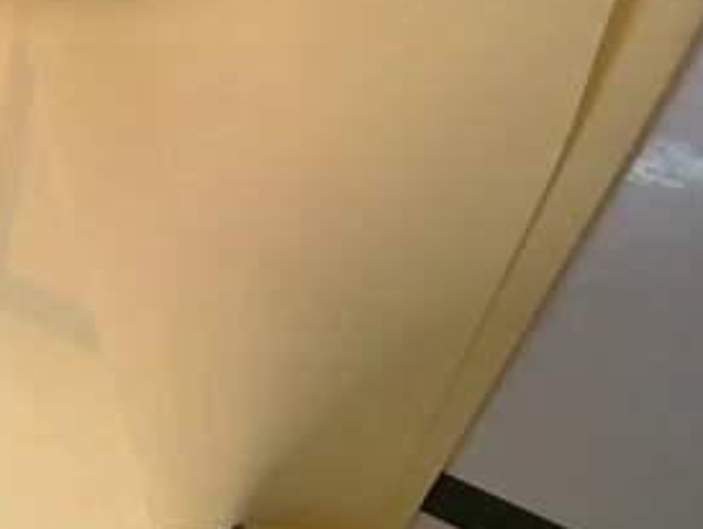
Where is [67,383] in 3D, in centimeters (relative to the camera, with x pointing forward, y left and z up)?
(10.5, 3.0, -1.3)

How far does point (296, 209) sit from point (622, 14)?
0.03 meters

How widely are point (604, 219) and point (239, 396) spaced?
0.121 feet

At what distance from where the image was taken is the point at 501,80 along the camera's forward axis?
0.08 meters

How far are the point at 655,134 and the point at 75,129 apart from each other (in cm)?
5.6

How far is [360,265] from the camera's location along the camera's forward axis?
0.09 meters

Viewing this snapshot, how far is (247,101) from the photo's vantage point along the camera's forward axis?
91 mm

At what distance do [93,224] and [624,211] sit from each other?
2.03 inches

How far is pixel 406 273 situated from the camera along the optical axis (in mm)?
86

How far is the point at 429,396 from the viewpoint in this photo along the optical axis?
3.39 inches

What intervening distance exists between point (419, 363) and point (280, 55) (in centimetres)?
2.9

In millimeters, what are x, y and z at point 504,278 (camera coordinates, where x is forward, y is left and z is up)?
(82, -12, -1)

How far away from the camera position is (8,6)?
103 millimetres

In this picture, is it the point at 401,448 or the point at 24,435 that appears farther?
the point at 24,435

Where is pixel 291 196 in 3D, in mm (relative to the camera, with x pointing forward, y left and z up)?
(90, 6, 6)

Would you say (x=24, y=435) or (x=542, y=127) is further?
(x=24, y=435)

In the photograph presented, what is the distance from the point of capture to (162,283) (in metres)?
0.10

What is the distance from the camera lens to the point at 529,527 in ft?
0.27

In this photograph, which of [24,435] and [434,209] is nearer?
[434,209]

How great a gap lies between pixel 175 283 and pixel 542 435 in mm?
37

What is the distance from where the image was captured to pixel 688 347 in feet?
0.25
